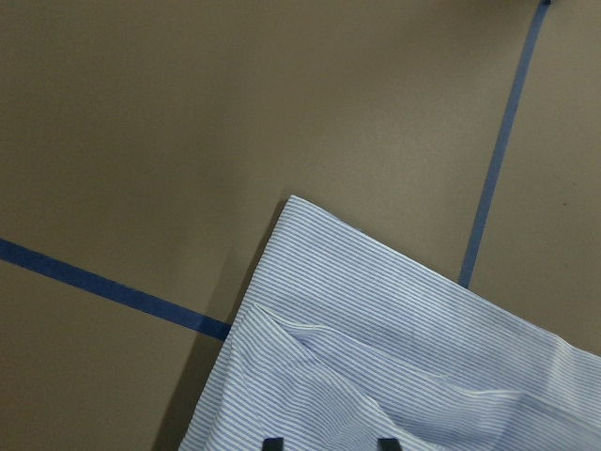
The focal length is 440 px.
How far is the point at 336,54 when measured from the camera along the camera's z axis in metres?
0.305

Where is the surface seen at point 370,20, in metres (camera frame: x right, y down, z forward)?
(0.050, -0.151, 0.316)

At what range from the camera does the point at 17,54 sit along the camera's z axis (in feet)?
0.795

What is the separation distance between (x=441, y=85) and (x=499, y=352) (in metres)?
0.201

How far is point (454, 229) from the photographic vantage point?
31.7 centimetres

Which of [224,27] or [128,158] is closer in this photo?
[128,158]

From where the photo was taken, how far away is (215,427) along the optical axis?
24.4 cm

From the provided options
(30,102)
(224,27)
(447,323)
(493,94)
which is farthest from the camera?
(493,94)

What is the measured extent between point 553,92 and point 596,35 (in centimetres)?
8.3

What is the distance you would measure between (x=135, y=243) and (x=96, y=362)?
0.221ft

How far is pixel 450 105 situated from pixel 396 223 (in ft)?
0.340

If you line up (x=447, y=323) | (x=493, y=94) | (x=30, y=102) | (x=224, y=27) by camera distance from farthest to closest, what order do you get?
(x=493, y=94), (x=447, y=323), (x=224, y=27), (x=30, y=102)

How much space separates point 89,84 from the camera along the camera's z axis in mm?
253

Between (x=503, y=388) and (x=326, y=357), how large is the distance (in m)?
0.141

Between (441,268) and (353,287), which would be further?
(441,268)

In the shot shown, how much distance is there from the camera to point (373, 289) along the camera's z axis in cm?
28.9

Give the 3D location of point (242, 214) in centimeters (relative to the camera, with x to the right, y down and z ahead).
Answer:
(-3.6, -0.8, 27.2)

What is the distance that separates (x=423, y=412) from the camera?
0.946ft

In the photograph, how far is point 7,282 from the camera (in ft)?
0.753

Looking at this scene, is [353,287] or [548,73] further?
[548,73]

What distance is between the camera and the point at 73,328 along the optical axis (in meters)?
0.236

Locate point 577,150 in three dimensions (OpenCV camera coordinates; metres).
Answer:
(0.231, -0.065, 0.365)

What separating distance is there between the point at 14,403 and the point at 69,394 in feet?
0.084
